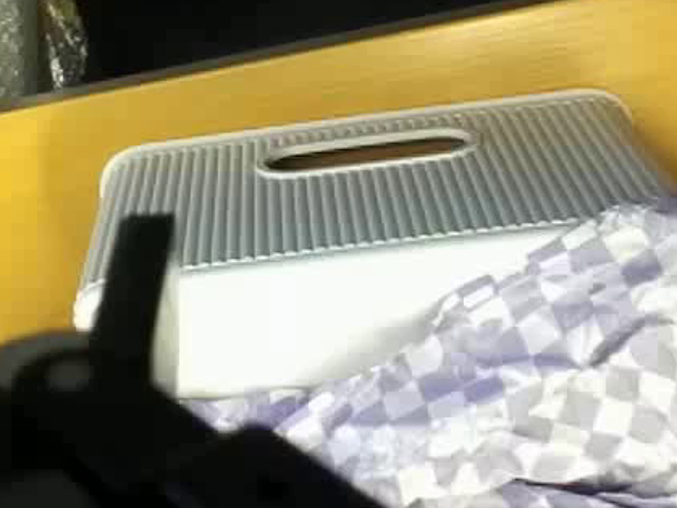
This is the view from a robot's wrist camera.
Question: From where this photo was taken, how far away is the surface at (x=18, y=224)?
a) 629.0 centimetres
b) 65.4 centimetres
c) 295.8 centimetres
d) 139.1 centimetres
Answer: b)

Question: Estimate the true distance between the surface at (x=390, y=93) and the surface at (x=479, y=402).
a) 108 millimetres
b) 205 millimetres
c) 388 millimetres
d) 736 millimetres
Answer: b)

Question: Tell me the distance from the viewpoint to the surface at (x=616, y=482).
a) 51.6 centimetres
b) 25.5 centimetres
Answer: a)

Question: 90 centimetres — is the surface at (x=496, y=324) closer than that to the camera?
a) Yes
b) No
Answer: a)

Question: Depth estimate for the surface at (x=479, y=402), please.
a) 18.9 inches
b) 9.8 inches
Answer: a)

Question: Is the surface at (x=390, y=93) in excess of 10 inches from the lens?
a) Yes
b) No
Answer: a)

